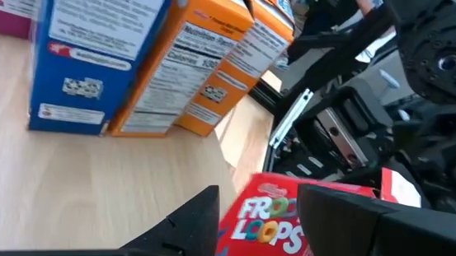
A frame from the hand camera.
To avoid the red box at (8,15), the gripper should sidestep right.
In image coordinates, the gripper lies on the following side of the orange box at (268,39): left.
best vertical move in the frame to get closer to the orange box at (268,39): up
